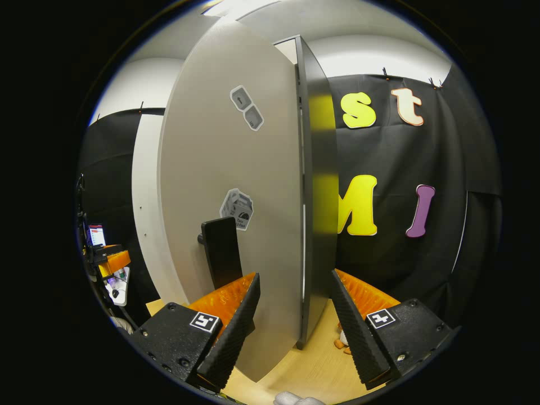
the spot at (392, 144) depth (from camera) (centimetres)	72
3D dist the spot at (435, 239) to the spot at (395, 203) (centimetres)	34
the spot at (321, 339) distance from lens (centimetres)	45
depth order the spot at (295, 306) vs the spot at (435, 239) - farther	spot at (435, 239)
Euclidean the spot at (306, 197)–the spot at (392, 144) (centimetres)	73
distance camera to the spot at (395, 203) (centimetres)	75
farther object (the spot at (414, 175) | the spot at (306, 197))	spot at (414, 175)
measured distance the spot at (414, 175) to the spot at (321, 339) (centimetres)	91
